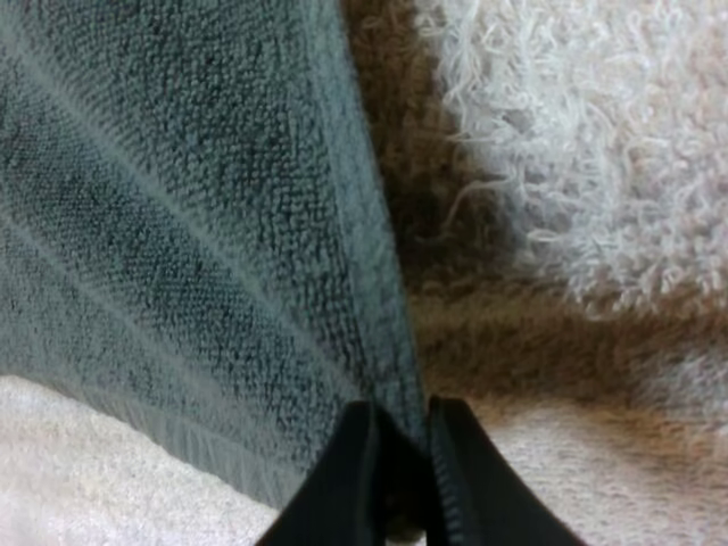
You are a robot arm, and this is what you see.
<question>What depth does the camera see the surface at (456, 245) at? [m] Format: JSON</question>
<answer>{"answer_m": 0.139}</answer>
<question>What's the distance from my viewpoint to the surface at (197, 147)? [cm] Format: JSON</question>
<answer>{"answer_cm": 13.5}</answer>
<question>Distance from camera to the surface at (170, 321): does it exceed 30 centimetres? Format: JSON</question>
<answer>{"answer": false}</answer>
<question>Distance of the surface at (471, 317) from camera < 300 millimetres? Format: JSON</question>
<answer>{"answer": true}</answer>
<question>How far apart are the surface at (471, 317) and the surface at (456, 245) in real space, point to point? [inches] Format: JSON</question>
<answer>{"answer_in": 0.6}</answer>
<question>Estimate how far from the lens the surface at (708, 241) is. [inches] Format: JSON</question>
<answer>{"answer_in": 4.4}</answer>
